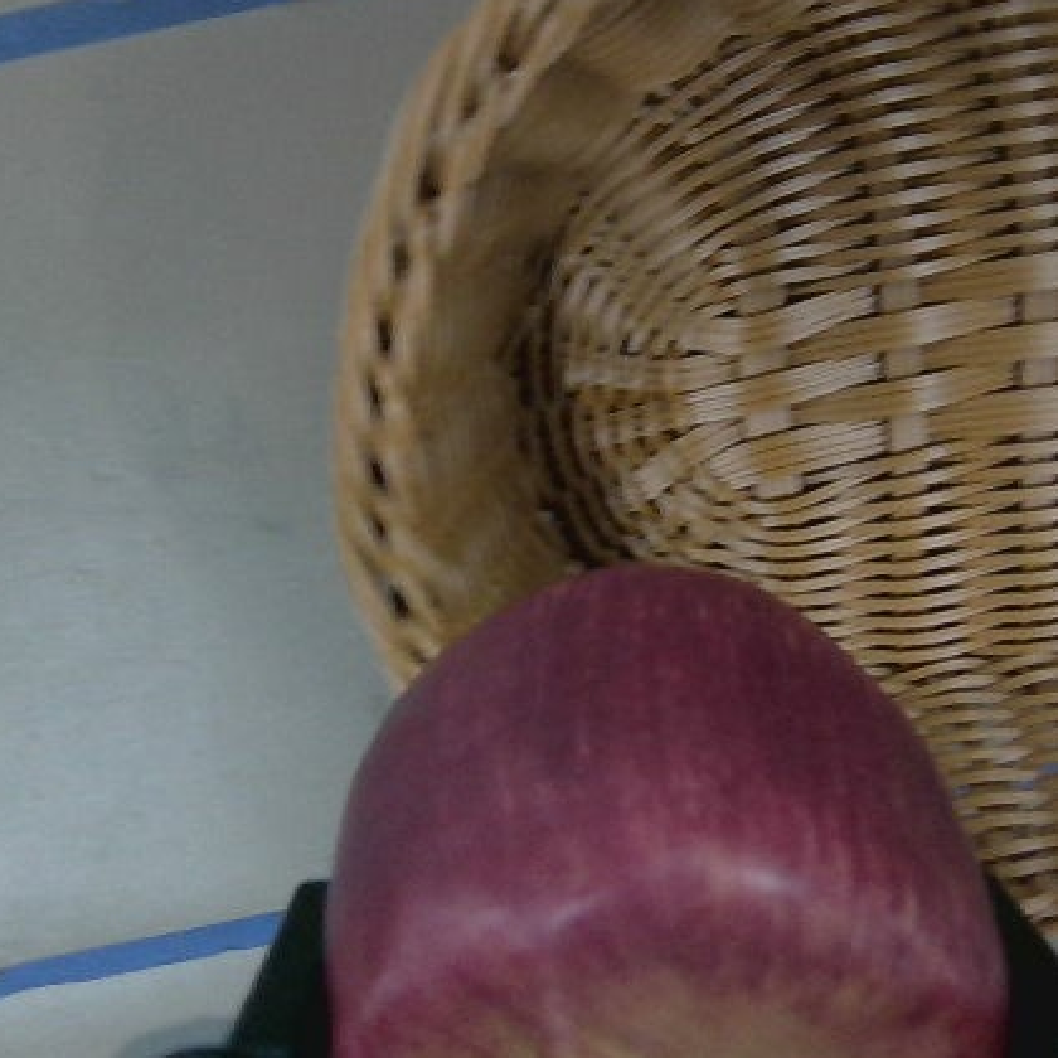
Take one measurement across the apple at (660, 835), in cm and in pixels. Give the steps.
Real size ~ 7.4 cm
Opposite edges: (341, 835), (963, 835)
Size in the image = 963 - 341 = 622 px
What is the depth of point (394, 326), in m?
0.214
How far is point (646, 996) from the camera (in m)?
0.122
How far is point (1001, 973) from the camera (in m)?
0.121
